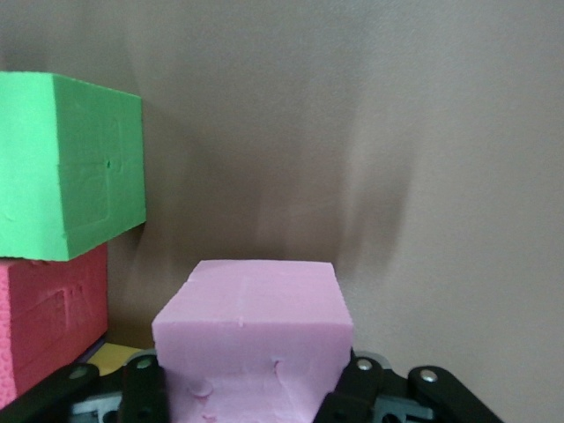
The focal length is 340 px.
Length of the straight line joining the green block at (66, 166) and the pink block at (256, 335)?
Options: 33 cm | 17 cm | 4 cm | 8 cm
8 cm
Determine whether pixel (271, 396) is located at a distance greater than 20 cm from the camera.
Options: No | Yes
No
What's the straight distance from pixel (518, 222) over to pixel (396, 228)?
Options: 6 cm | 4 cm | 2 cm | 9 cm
6 cm
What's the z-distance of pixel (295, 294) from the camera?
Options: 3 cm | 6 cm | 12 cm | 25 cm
12 cm
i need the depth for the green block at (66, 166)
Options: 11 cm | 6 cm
11 cm
